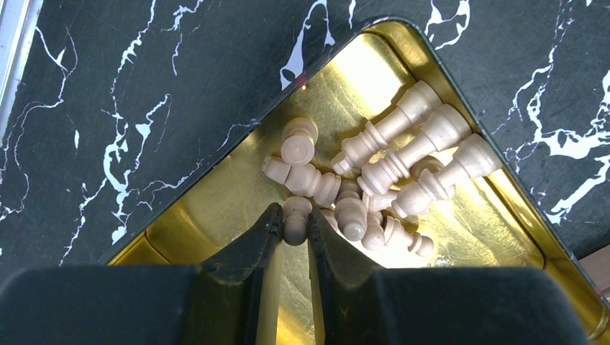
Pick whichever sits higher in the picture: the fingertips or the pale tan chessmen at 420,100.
The pale tan chessmen at 420,100 is higher in the picture.

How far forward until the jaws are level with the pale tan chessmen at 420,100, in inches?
1 in or so.

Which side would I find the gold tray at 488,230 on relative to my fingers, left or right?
Right!

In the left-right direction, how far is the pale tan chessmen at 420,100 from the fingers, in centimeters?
Close to 5 cm to the right.

